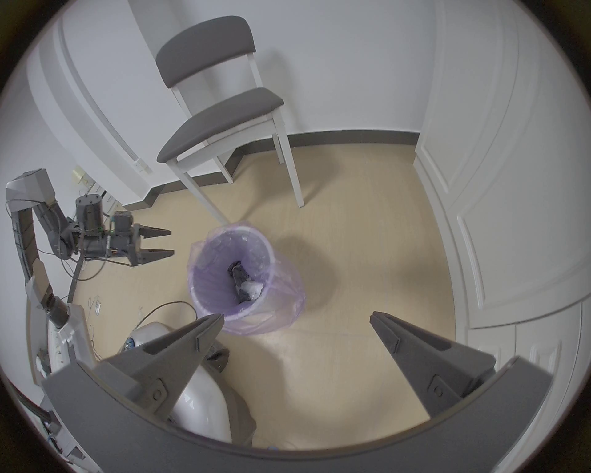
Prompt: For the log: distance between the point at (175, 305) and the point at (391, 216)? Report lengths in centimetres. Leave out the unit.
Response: 101.3

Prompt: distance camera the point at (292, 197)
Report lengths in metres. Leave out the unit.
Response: 0.737

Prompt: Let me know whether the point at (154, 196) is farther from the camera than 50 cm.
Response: Yes.

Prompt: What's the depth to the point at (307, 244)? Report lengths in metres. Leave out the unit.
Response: 0.603

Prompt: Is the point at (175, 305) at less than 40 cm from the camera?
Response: No.

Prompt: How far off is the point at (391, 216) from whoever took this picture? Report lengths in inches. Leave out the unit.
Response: 23.0

